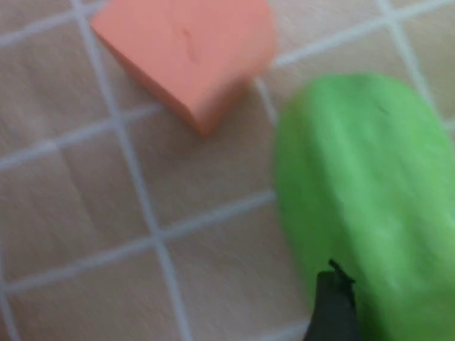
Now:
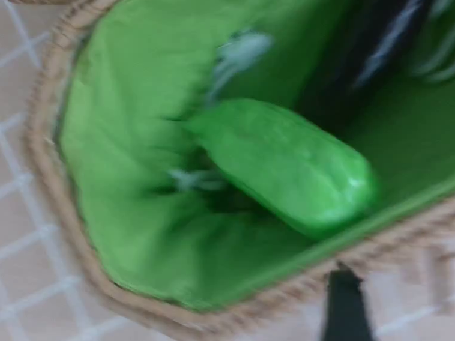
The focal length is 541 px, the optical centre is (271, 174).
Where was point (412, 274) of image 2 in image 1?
out of view
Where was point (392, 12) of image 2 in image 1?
out of view
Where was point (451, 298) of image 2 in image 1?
out of view
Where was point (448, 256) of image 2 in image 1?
out of view
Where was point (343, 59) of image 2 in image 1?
out of view
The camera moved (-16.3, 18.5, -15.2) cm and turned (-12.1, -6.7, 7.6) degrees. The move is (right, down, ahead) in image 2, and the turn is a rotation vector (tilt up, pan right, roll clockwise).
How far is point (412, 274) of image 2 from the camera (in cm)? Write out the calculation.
Match in image 1: out of view, so can't triangulate
Estimated depth ≈ 33.1 cm
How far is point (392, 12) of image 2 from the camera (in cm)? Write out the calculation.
Match in image 1: out of view, so can't triangulate
Estimated depth ≈ 27.7 cm
